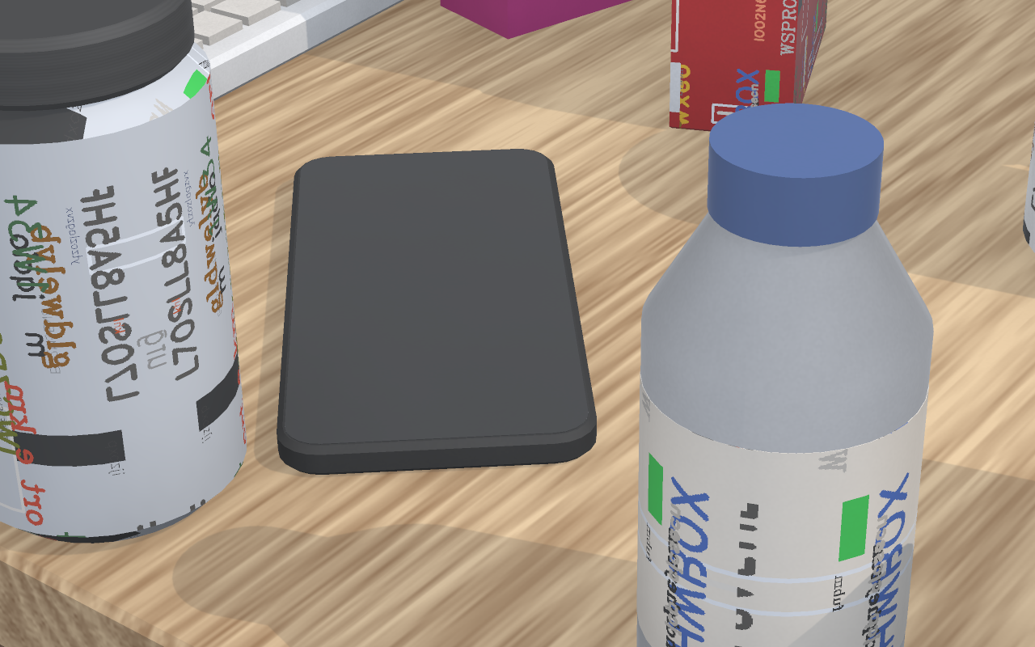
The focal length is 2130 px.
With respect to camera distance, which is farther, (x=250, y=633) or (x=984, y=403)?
(x=984, y=403)

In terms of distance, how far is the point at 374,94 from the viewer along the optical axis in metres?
0.673

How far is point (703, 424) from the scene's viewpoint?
0.373m

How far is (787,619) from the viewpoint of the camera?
1.272ft

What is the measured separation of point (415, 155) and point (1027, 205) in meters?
0.173

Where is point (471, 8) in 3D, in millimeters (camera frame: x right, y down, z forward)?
(-15, -106, 721)

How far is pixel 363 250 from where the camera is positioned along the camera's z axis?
1.857ft

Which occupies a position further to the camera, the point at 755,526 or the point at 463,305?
the point at 463,305

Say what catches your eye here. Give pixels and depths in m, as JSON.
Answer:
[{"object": "bottle", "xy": [782, 399], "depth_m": 0.364}]

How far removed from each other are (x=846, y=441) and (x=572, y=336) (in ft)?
0.534

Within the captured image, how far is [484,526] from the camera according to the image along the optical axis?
1.546 ft

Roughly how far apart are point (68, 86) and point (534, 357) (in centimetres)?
15.0

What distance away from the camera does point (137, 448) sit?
1.484 ft

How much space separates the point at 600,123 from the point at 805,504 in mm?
293

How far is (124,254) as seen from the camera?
43.0 cm

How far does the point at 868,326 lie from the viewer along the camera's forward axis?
366 millimetres

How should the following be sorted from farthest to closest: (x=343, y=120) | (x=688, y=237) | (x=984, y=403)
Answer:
(x=343, y=120) → (x=688, y=237) → (x=984, y=403)

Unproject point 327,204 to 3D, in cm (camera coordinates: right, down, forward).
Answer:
(-5.2, -3.3, 58.9)
